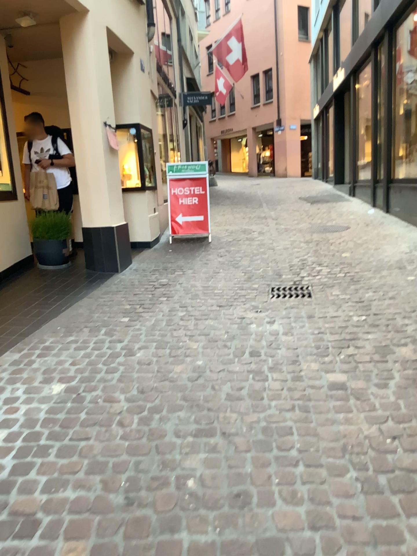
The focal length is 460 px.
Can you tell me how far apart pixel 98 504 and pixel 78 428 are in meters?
0.55

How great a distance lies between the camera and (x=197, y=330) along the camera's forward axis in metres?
3.38

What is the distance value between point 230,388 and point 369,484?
0.92 m

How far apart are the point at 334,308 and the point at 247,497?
219cm

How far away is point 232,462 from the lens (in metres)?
1.90

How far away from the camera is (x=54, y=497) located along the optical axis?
1.75m

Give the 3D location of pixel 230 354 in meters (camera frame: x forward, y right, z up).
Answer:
(2.95, 0.15, -0.53)

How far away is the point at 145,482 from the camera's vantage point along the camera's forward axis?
181 centimetres

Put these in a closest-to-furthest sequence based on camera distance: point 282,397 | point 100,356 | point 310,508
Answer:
1. point 310,508
2. point 282,397
3. point 100,356

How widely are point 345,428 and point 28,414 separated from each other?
157cm

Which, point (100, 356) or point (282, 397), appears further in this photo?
point (100, 356)

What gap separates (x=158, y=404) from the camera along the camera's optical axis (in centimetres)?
238

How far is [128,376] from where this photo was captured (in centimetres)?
271

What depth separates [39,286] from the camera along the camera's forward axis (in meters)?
4.59

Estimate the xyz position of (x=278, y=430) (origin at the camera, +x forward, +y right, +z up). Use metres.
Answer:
(2.11, 0.33, -0.73)

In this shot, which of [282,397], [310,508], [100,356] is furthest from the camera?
[100,356]

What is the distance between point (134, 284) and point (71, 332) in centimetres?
129

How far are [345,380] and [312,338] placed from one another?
23.5 inches

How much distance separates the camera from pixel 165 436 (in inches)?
82.8

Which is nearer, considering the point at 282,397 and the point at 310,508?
the point at 310,508

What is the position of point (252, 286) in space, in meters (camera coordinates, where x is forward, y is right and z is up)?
(4.42, 0.43, -0.14)

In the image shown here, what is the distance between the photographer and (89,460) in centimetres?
196
